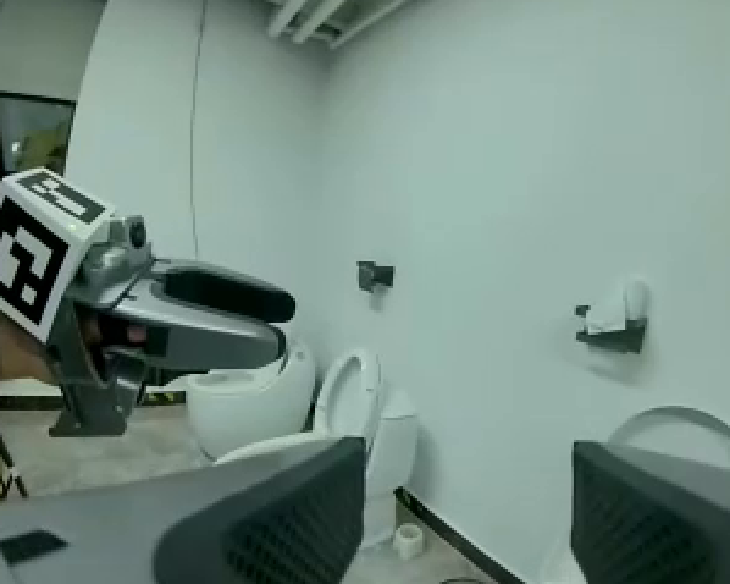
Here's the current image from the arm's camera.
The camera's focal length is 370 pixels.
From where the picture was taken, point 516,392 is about 1.1 meters away.
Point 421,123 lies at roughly 1.6 meters from the camera.
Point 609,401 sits 0.9 meters from the camera.
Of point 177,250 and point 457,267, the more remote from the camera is point 177,250.
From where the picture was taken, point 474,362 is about 1.3 meters away.
